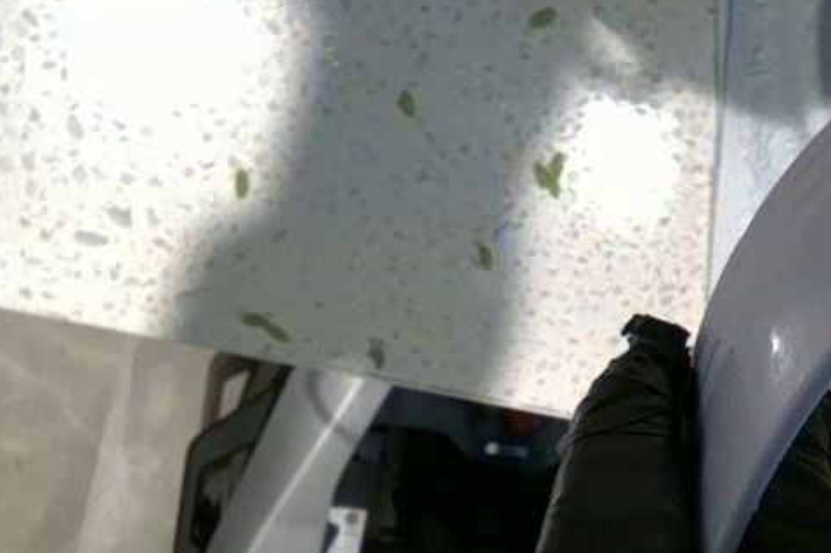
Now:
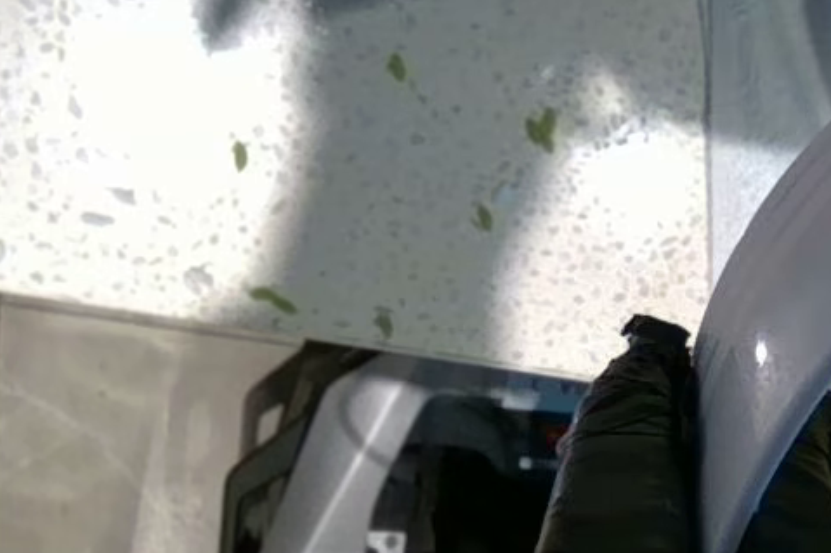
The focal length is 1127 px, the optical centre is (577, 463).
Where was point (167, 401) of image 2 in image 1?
[130, 360]
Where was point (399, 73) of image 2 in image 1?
[409, 110]
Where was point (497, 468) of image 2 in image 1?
[461, 451]
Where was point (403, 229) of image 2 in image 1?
[402, 264]
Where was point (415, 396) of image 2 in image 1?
[385, 375]
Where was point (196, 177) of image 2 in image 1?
[195, 202]
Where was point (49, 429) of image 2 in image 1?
[7, 381]
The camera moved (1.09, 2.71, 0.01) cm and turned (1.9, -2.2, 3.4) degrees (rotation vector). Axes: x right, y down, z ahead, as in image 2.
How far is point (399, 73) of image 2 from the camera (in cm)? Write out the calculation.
Same point in image 1: (409, 110)
Lens distortion: small
With the camera's turn undone = (409, 110) rotated by (-1.9, 2.2, -3.4) degrees = (435, 161)
Disparity in y = 161 - 73 = 88 px
Pixels from centre = 161 - 463 = -302 px
Depth = (focal length · move down - pixels from centre · move ahead) / disparity = (1127 · 2.71 - (-302) · 0.01) / 88 = (3054.17 - (-3.02)) / 88 = 3057.19 / 88 = 34.7 cm
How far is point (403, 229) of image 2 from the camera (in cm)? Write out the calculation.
Same point in image 1: (402, 264)
Lens distortion: small
With the camera's turn undone = (402, 264) rotated by (-1.9, 2.2, -3.4) degrees = (437, 313)
Disparity in y = 313 - 229 = 84 px
Pixels from centre = 313 - 463 = -150 px
Depth = (focal length · move down - pixels from centre · move ahead) / disparity = (1127 · 2.71 - (-150) · 0.01) / 84 = (3054.17 - (-1.5)) / 84 = 3055.67 / 84 = 36.4 cm
